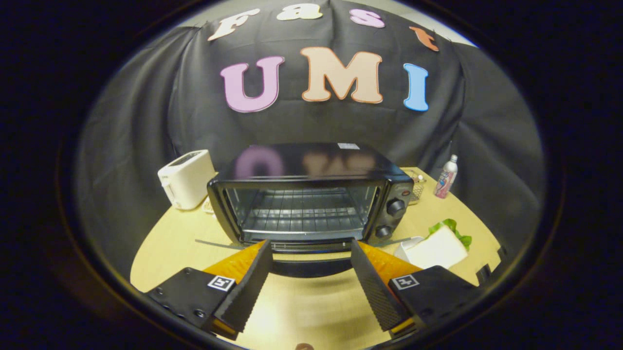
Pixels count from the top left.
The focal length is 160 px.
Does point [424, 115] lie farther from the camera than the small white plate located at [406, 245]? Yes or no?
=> Yes
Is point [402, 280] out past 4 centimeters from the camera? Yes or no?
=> Yes
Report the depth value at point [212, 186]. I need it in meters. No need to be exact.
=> Looks like 0.20 meters.
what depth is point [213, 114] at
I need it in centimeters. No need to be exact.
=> 50 centimeters.
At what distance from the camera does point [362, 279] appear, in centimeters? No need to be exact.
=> Its depth is about 10 centimeters.
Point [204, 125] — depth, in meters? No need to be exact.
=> About 0.52 meters.
